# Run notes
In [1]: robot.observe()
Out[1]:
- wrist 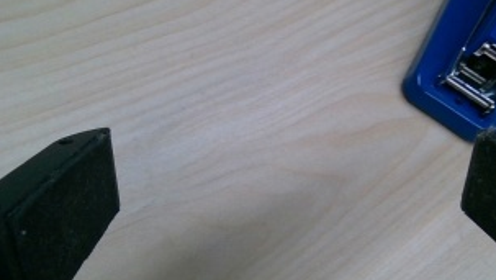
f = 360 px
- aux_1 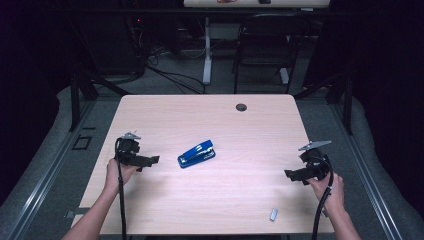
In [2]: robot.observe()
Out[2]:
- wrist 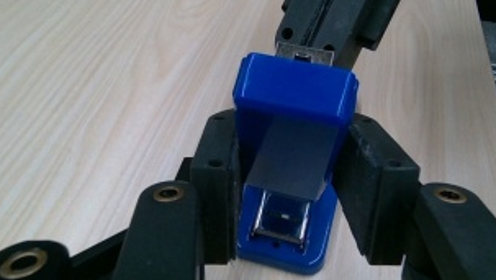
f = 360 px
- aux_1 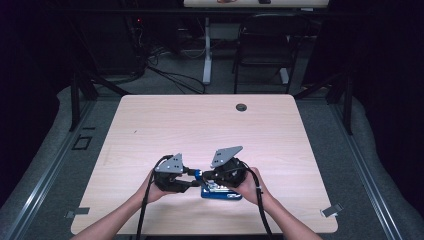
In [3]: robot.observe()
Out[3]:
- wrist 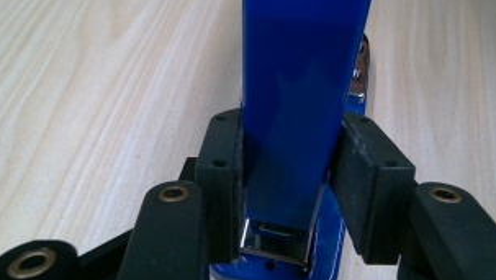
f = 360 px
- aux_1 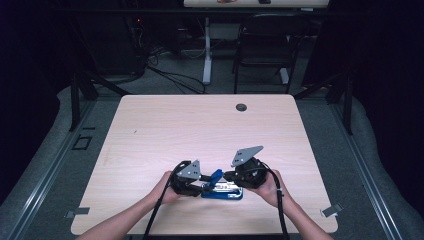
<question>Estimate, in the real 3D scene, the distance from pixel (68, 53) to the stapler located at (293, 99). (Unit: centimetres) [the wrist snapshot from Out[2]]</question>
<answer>about 26.2 cm</answer>
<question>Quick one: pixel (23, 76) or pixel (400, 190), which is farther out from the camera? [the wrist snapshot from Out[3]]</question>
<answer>pixel (23, 76)</answer>
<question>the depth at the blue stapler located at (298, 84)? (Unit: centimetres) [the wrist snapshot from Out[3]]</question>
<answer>about 7.8 cm</answer>
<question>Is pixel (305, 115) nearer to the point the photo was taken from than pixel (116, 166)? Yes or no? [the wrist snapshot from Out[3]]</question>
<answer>yes</answer>
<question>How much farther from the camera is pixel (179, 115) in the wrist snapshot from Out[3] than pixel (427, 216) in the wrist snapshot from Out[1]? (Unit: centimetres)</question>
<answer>2.6 cm</answer>
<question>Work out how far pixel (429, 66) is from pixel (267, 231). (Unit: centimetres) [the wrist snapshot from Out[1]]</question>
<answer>about 11.2 cm</answer>
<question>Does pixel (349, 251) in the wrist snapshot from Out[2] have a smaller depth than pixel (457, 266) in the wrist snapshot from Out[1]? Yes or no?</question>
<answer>no</answer>
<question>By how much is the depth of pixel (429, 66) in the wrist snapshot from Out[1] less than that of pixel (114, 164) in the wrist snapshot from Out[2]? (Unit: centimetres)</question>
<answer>5.1 cm</answer>
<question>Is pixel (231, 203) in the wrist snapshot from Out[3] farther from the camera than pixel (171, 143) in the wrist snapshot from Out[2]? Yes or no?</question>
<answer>no</answer>
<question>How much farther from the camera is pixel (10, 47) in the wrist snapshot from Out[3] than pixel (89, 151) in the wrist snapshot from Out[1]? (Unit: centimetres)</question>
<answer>12.8 cm</answer>
